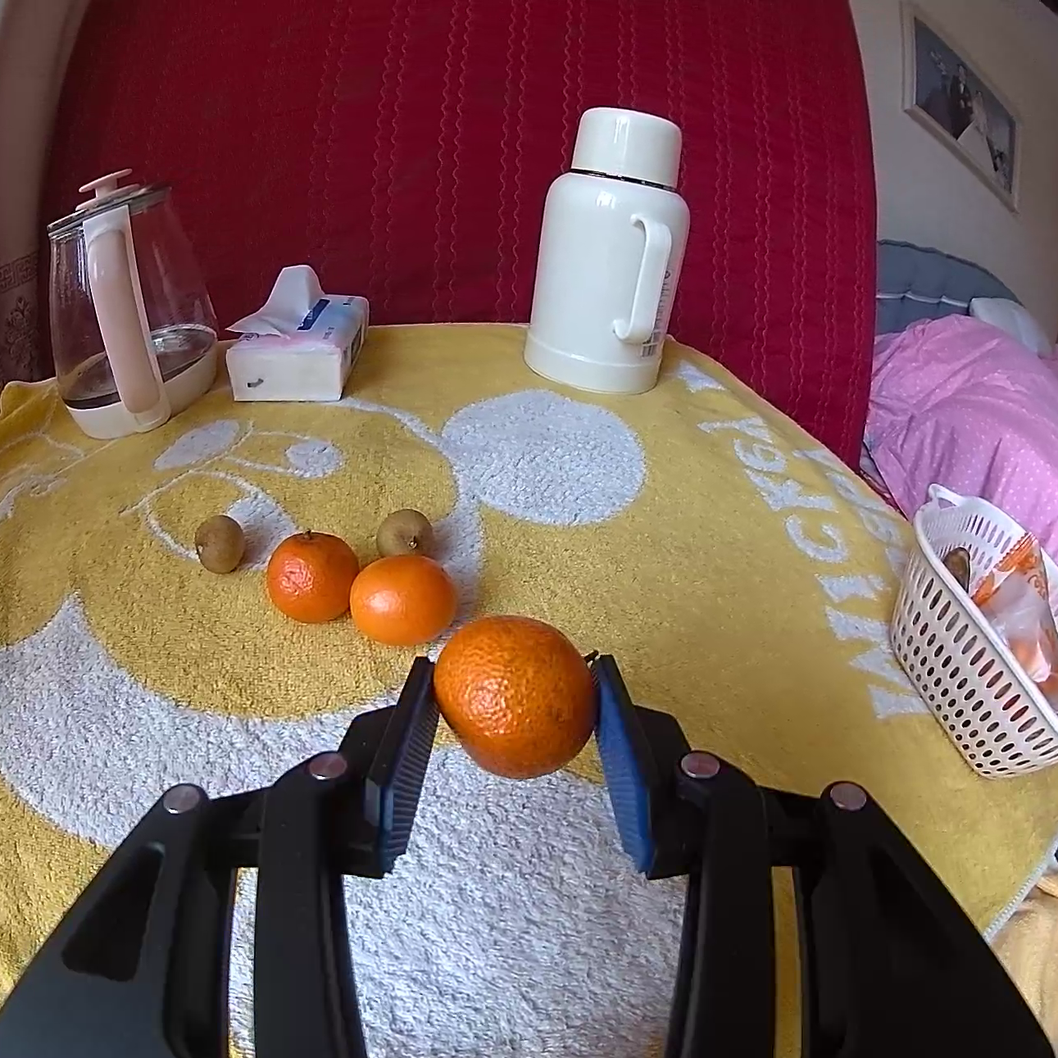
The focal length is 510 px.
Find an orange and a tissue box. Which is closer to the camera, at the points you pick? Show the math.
Orange: pixel (511, 682), depth ≈ 9.8 cm
Tissue box: pixel (297, 349), depth ≈ 32.0 cm
Depths: 9.8 < 32.0
Closer: orange
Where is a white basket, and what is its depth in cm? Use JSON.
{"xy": [939, 642], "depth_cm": 16.5}
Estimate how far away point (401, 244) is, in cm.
66.3
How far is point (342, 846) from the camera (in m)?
0.07
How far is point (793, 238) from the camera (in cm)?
76.6
